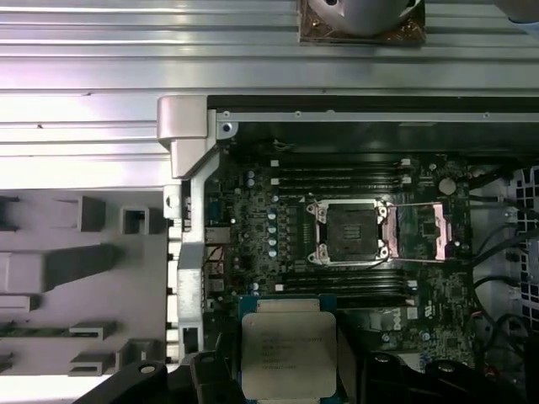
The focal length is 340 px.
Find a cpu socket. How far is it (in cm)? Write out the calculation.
Position in the image: (356, 229)
Edge pixels: (316, 233), (396, 230)
Size in the image = sqrt((396 - 316)**2 + (233 - 230)**2) = 80 px
Physical size ~ 9.0 cm
Distance from the camera = focal length * physical size / size in the image = 340 * 9.0 / 80 = 38.2 cm
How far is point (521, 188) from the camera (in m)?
0.392
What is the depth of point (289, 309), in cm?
15.3
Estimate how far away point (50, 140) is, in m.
0.392
